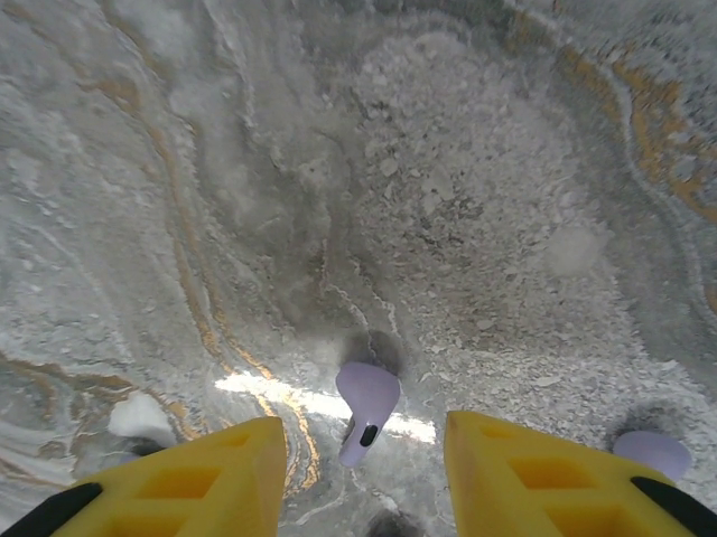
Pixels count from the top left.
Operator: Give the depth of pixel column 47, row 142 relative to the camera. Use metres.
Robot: The camera is 0.108m from pixel column 47, row 142.
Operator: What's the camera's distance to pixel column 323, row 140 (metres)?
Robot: Estimated at 0.102m.
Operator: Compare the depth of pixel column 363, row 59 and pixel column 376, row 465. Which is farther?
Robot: That's pixel column 376, row 465.
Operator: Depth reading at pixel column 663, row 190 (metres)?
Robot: Roughly 0.098m from the viewpoint.
